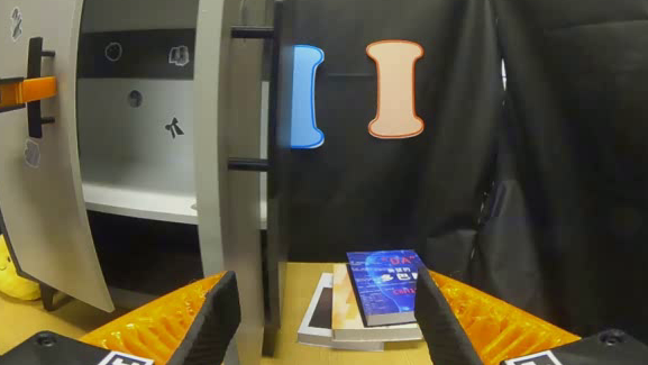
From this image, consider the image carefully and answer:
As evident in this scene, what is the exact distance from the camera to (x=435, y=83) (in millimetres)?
930

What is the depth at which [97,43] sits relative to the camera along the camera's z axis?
622 millimetres

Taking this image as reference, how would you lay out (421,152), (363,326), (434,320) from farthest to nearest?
(421,152)
(363,326)
(434,320)

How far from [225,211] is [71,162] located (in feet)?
0.782

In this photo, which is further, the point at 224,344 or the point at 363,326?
the point at 363,326

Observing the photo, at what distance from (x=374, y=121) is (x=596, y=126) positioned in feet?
1.847

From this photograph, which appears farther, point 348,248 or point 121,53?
point 348,248

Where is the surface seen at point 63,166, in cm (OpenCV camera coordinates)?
(-29.1, -0.6, 32.7)

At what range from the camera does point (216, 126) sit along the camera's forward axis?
0.629ft

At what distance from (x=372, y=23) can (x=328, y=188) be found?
51.9 centimetres

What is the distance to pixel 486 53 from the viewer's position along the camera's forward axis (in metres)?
0.878

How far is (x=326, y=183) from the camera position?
96.9cm

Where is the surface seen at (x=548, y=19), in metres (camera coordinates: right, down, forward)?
(0.534, -0.409, 0.642)

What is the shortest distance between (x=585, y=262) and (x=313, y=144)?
0.742 m

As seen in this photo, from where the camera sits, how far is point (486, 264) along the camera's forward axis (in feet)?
3.163

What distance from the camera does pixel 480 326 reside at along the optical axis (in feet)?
0.343

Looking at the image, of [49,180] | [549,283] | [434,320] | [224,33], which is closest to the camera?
[434,320]

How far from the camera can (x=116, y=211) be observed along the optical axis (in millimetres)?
472

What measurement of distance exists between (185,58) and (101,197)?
36.1cm

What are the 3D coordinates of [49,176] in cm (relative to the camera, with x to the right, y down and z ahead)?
(-31.9, 0.9, 33.2)

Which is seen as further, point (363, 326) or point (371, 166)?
point (371, 166)

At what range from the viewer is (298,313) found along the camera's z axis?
2.392ft

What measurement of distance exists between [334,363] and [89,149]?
0.712m
